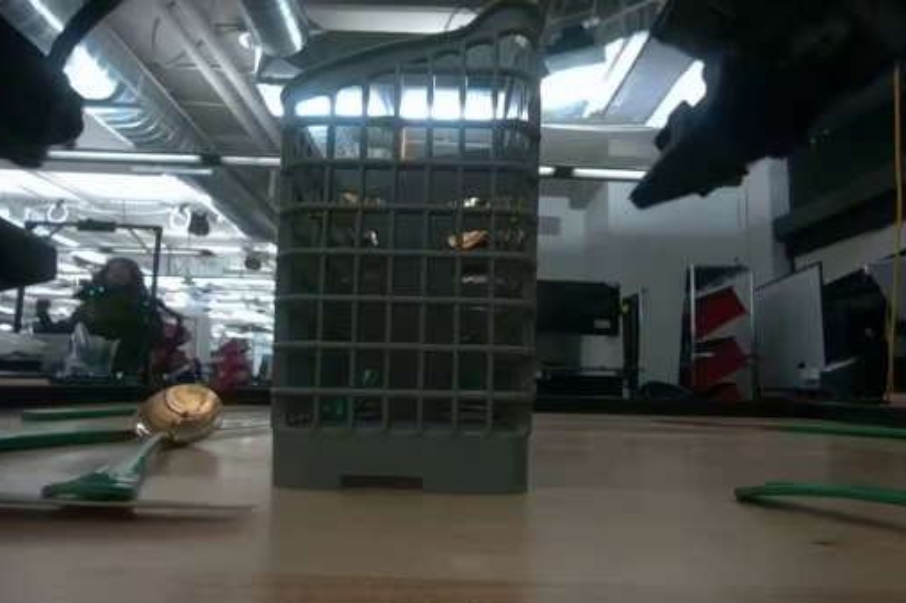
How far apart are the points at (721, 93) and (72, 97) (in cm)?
29.0
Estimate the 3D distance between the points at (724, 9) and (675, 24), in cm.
3.3
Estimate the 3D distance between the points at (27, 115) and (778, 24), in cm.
34.2
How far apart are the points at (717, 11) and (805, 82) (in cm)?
6.9
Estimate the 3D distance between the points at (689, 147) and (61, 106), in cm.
27.9
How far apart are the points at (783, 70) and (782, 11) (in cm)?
4.7
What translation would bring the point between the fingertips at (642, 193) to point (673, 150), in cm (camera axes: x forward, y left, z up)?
-1.7, -1.1, 1.9
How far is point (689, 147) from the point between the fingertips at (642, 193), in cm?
3.3
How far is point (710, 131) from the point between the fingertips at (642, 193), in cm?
4.5
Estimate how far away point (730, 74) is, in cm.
29.9
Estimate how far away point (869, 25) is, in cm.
23.8
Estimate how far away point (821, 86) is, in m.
0.287
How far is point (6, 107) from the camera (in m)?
0.170
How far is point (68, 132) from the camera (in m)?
0.197
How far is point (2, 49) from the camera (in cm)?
16.6
